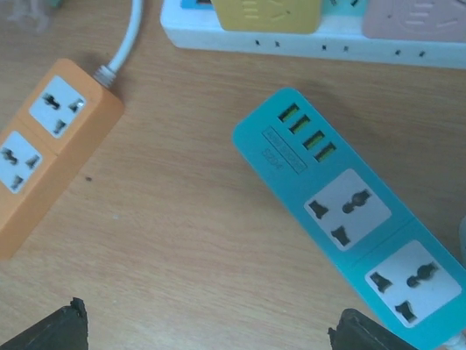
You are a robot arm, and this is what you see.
Prompt: What move do the gripper fingers need, in their own frame, to reach the plug at column 67, row 116? Give it in cm.
Response: Left 9.9 cm, up 2.5 cm, forward 16.6 cm

